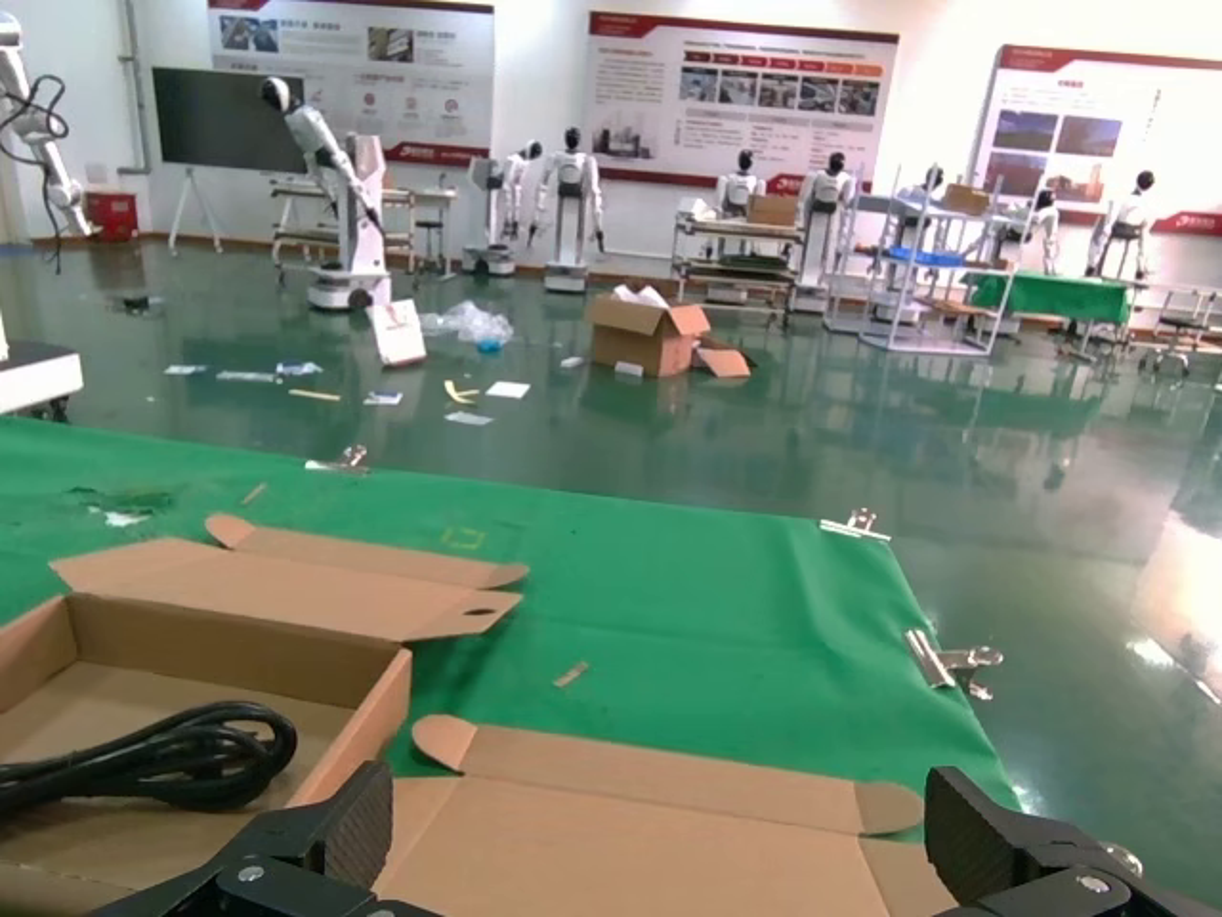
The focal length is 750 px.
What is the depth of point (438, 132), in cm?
698.0
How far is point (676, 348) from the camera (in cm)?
456.8
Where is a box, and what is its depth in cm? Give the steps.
Pixel: (646, 335)
Edge pixels: (594, 330), (694, 343)
Apparent size = √((694 - 594)² + (343 - 330)²) = 101 px
Actual size ≈ 64.0 cm
Distance = focal length · actual size / apparent size = 750 · 64.0 / 101 = 475.2 cm
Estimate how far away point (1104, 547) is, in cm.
286.6
